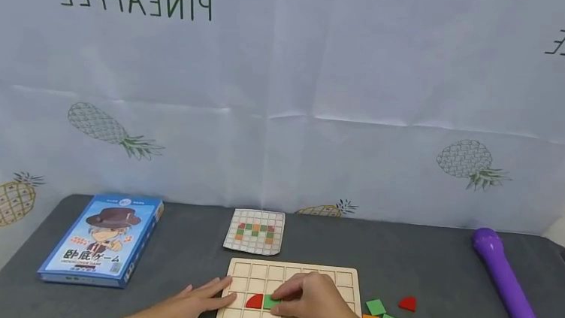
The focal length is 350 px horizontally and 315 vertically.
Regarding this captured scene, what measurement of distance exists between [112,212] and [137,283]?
0.164 metres

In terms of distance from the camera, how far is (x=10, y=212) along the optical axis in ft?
2.266

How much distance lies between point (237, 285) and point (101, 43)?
45.0 cm

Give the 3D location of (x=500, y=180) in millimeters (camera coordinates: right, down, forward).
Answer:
(397, 44, 620)

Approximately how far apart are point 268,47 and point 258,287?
0.415 meters

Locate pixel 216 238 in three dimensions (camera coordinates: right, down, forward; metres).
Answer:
(-0.124, 0.166, 0.650)

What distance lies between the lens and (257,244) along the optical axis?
0.643 metres

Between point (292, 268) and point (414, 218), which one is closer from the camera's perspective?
point (292, 268)

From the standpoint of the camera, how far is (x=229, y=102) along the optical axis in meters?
0.524

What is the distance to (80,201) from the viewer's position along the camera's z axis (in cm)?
67.8

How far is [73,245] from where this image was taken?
0.588 metres

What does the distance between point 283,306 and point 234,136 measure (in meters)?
0.303

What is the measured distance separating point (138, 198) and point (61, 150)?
16.4cm

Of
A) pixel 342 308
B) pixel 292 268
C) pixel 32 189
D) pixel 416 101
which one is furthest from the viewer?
pixel 32 189

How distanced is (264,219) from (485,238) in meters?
0.418

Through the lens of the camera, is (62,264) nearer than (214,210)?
Yes

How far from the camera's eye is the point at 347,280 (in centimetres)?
58.8

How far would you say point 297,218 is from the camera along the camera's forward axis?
71.4 centimetres

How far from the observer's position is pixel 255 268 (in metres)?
0.603

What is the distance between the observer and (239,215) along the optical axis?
2.279ft

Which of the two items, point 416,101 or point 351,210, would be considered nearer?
point 416,101

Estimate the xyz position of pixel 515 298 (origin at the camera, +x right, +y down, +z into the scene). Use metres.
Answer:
(0.378, 0.252, 0.549)

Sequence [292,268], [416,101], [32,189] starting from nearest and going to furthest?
[416,101], [292,268], [32,189]
